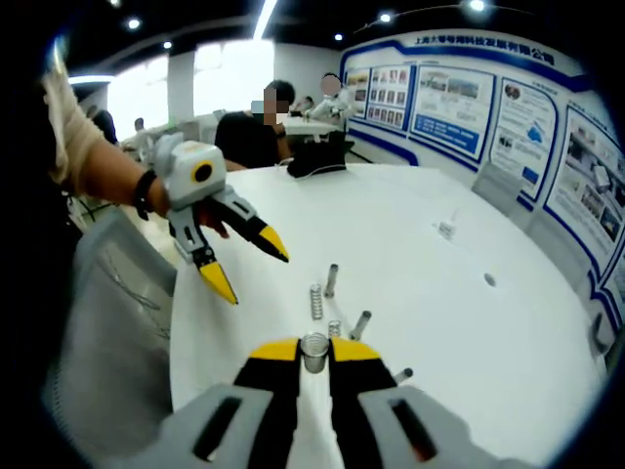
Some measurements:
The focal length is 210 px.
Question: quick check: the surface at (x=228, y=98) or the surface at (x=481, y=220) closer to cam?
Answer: surface at (x=481, y=220)

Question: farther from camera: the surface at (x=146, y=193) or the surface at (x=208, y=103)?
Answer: surface at (x=208, y=103)

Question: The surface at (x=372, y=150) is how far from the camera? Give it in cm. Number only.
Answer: 341

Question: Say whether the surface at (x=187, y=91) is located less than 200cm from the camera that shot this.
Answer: No

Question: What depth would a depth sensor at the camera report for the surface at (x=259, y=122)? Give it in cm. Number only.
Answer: 101

